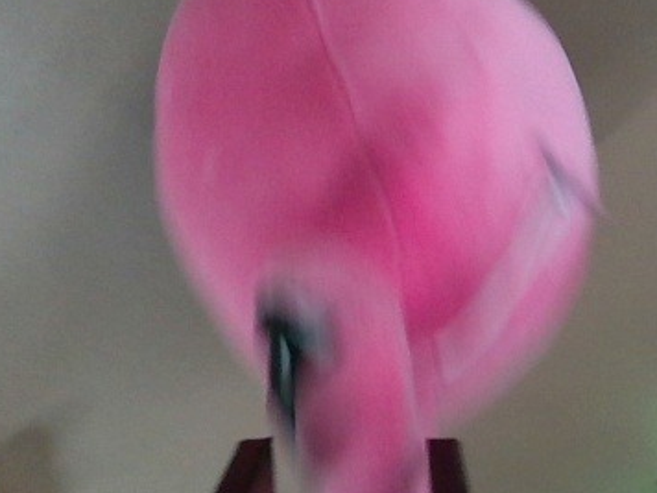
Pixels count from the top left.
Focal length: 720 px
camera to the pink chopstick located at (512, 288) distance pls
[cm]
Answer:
I can't tell, because I don't see any pink chopstick.
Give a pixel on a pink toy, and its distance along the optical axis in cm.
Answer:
(375, 167), 19.6 cm
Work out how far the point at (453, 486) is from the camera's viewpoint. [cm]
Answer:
13.7 cm or so.
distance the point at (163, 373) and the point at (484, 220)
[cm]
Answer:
approx 32.3 cm
